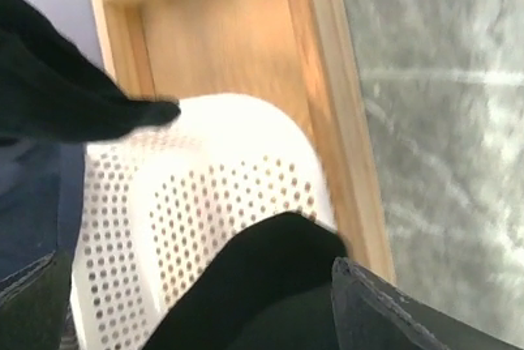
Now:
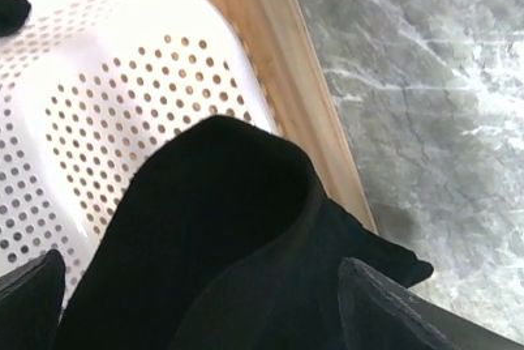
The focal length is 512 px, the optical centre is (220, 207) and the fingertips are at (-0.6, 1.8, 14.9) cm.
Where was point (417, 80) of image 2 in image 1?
[457, 226]
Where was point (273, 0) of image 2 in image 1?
[353, 146]
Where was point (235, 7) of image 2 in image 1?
[323, 145]
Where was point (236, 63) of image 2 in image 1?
[316, 184]
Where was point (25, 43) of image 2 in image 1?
[157, 143]
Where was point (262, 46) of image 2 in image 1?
[338, 176]
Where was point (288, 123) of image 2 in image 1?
[347, 238]
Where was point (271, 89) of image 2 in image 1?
[339, 209]
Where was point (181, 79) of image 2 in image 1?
[269, 190]
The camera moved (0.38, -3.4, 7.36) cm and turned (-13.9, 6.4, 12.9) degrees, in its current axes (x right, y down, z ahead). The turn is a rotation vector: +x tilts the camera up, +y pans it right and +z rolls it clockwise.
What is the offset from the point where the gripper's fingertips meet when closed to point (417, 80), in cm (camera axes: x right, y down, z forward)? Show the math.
Same point in image 1: (457, 226)
Lens distortion: small
Corrected for the turn = (457, 226) rotated by (13.9, -6.4, -12.9) degrees = (382, 56)
Disparity in x = 382 − 417 = -35 px
Pixels from centre = 382 − 220 = 162 px
Depth = (focal length × move right − pixels from centre × move ahead) ÷ disparity = (512 × 0.38 − 162 × 7.36) ÷ (-35) = (194.56 − 1192.32) ÷ (-35) = -997.76 ÷ (-35) = 28.5 cm
Right of the camera = (x − centre x) × depth ÷ focal length = (417 − 220) × 28.5 ÷ 512 = 11.0 cm
Down from the camera = (y − centre y) × depth ÷ focal length = (80 − 207) × 28.5 ÷ 512 = -7.1 cm
Offset = (right, down, depth) − fingertips = (11.0, -7.1, 28.5) − (-0.6, 1.8, 14.9) = (11.6, -8.9, 13.6) cm
If I closed now, would that point be between the fingertips? no
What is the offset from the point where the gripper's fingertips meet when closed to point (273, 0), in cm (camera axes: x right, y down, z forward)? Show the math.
Same point in image 1: (353, 146)
Lens distortion: small
Corrected for the turn = (353, 146) rotated by (13.9, -6.4, -12.9) degrees = (268, -6)
Disparity in y = -6 − 0 = -6 px, too small to triangulate
Depth ≈ 27.8 cm
Right of the camera = (x − centre x) × depth ÷ focal length = (273 − 220) × 27.8 ÷ 512 = 2.9 cm
Down from the camera = (y − centre y) × depth ÷ focal length = (0 − 207) × 27.8 ÷ 512 = -11.2 cm
Offset = (right, down, depth) − fingertips = (2.9, -11.2, 27.8) − (-0.6, 1.8, 14.9) = (3.5, -13.0, 12.9) cm
If I closed now, would that point be between the fingertips? no
